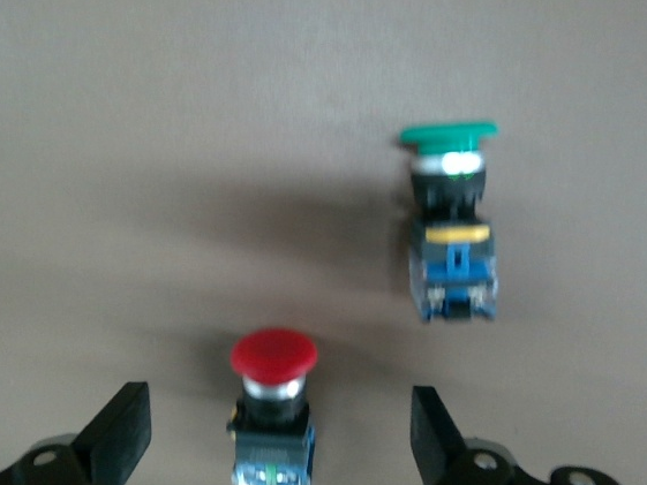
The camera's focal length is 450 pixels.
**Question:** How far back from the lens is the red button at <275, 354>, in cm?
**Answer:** It's 19.8 cm away.

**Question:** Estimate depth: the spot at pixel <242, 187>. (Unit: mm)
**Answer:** I'd say 206 mm.

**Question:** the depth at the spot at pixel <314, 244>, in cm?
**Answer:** It's about 21.0 cm away.

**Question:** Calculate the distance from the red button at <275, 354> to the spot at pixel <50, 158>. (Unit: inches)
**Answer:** Around 5.6 in, point to point.

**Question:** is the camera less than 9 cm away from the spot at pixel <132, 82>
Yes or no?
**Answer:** No

